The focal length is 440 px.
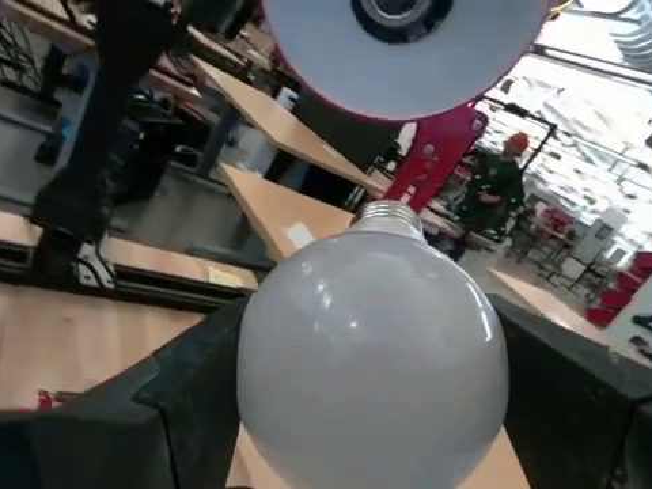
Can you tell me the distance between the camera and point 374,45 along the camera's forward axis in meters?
0.208

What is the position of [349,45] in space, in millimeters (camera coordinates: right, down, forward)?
(11, -93, 204)

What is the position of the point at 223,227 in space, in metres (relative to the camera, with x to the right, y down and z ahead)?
(-0.682, -0.114, 2.923)

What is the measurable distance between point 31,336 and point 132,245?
30.2 cm

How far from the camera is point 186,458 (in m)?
0.067

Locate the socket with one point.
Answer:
(394, 14)

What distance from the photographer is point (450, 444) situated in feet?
0.259

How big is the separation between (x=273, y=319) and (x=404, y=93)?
15.1cm

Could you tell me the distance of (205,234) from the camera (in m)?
2.708

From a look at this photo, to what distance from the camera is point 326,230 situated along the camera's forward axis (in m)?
1.337

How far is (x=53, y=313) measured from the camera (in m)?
0.593

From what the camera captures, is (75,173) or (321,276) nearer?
(321,276)

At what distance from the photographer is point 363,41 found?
207 mm

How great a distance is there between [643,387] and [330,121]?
9.702ft

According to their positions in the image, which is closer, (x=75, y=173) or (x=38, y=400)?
(x=38, y=400)

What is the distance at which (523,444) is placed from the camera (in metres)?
0.084

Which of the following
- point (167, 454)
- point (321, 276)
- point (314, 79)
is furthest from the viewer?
point (314, 79)

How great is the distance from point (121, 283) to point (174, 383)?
0.703m
